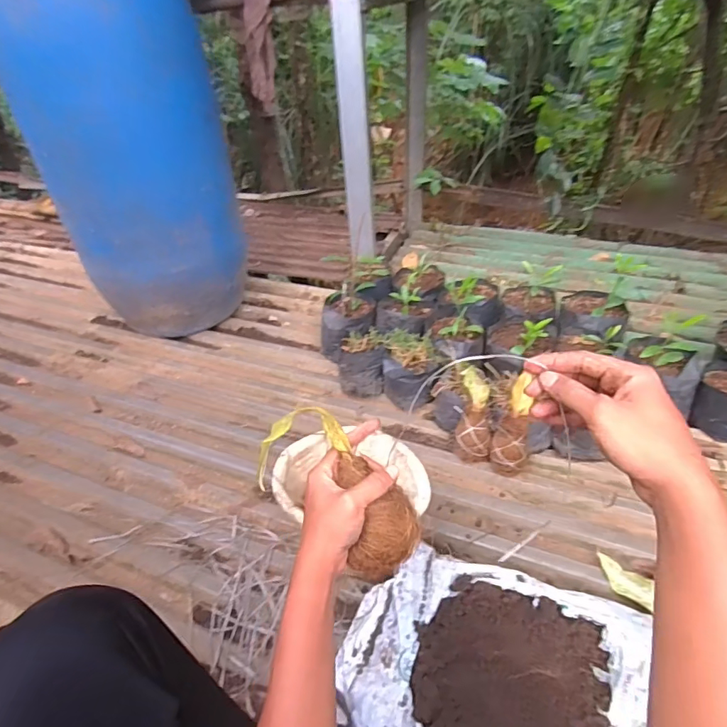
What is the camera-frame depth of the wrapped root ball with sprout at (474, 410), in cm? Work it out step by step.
Edge pixels: (475, 367), (470, 462)
Real size across the view ~ 20.1 cm
Size in the image = sqrt((475 - 470)**2 + (462 - 367)**2) = 95 px
Focal length ~ 480 px
Depth = focal length * real size / size in the image = 480 * 20.1 / 95 = 101.6 cm
